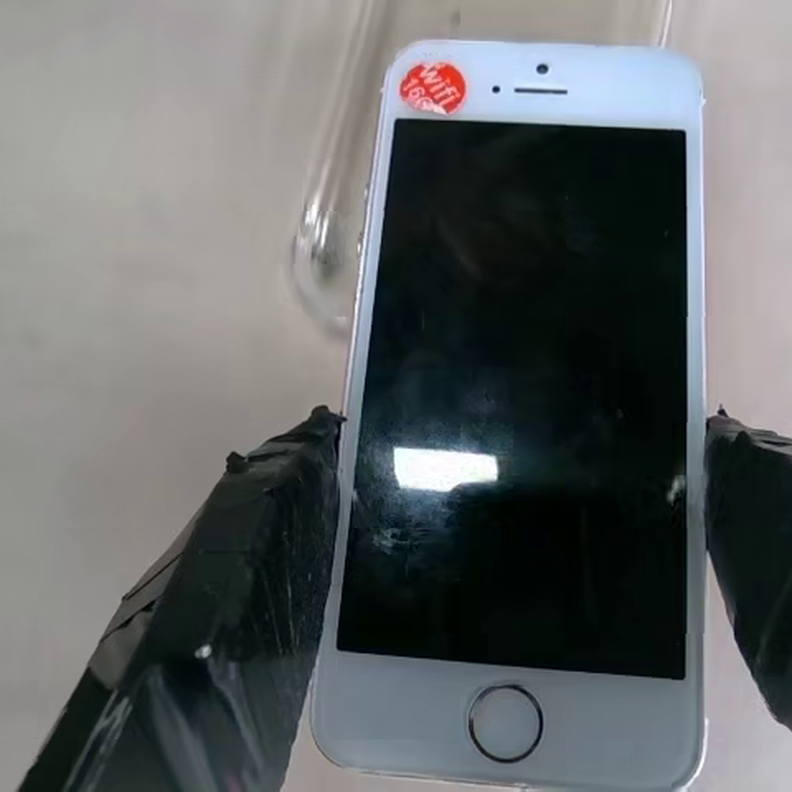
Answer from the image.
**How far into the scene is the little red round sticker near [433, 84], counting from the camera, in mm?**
I'd say 106 mm.

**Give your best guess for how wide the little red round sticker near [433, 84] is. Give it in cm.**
Approximately 1.1 cm.

